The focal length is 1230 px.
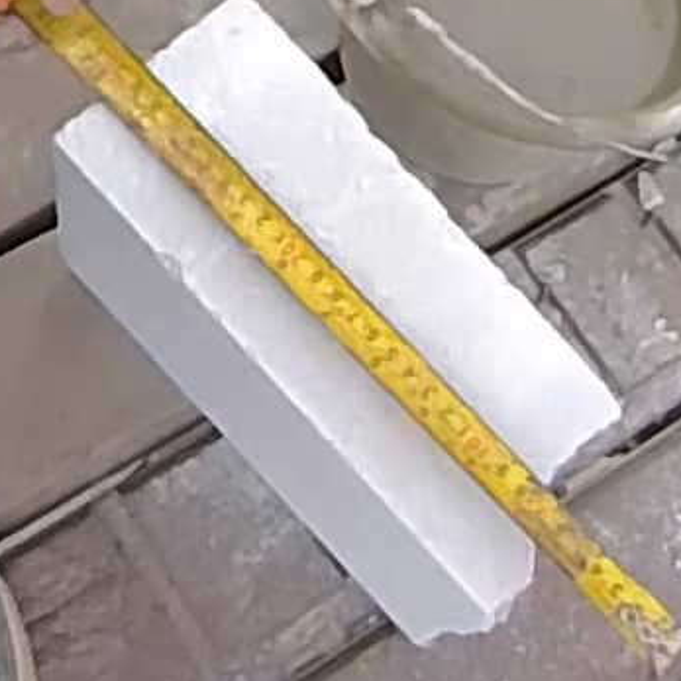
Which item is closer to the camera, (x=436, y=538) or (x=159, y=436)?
(x=436, y=538)

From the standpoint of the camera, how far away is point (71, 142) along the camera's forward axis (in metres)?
0.463

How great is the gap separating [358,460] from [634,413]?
300mm

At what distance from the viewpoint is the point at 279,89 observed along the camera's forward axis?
0.481 m

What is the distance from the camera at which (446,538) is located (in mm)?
467

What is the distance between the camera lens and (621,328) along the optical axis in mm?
724

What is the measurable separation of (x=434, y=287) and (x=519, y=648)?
0.265 metres

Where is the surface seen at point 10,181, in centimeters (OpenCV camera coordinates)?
(-18.2, -8.8, 68.6)

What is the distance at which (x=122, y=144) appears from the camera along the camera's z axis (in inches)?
18.29

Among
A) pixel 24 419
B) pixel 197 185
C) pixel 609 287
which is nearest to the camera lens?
pixel 197 185

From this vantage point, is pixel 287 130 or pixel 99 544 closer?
pixel 287 130

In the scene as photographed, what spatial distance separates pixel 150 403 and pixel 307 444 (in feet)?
0.282

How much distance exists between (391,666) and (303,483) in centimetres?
10.6

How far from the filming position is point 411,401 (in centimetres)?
45.9

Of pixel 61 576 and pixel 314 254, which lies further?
pixel 61 576

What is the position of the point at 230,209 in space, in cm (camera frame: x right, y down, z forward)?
(-4.1, -5.0, 46.4)

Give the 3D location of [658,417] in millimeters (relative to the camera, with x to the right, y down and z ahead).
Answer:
(187, 45, 721)

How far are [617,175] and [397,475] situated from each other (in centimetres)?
35.8

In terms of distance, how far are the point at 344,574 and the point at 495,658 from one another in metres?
0.092

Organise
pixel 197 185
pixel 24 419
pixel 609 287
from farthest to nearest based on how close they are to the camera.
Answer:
pixel 609 287, pixel 24 419, pixel 197 185

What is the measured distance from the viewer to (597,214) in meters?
0.746

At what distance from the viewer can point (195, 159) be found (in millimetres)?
466

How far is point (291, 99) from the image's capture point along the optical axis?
1.582 feet
